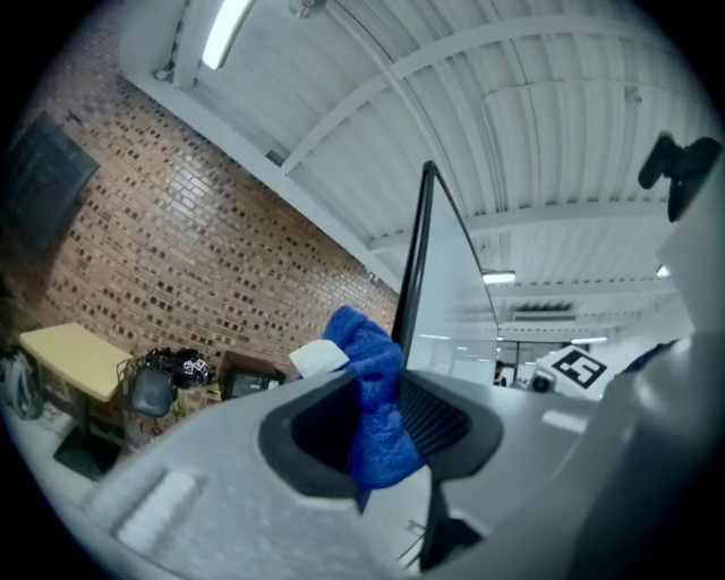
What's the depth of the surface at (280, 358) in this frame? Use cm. I'd estimate 138 cm.
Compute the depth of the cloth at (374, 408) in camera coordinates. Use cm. Depth: 10 cm.
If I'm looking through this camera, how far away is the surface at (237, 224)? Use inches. The surface at (237, 224) sits about 44 in away.
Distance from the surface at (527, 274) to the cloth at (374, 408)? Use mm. Somewhere around 3040 mm.
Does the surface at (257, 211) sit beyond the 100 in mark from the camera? No
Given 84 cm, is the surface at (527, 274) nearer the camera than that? No
